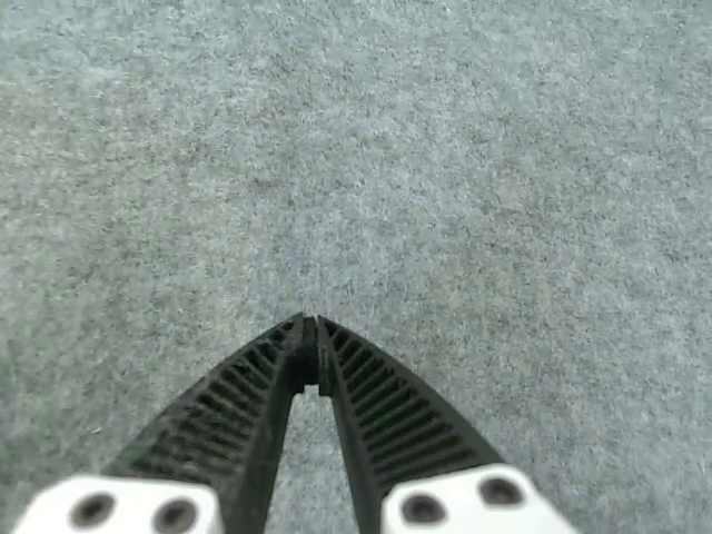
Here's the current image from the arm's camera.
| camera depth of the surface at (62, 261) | 19.4 centimeters. |
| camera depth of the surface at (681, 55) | 27.5 centimeters. |
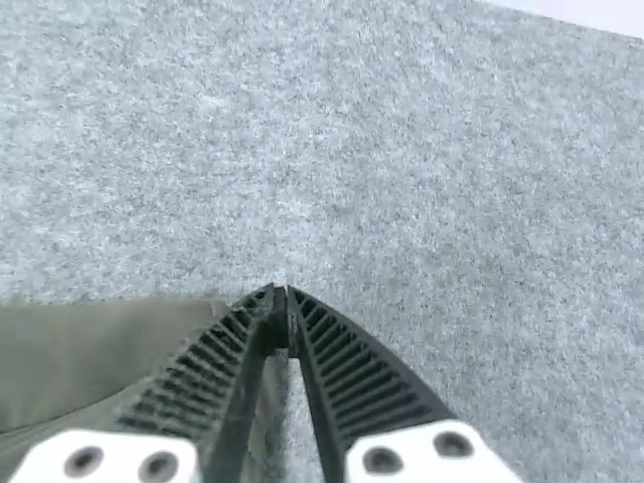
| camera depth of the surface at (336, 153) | 23.9 centimeters. |
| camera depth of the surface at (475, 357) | 22.0 centimeters. |
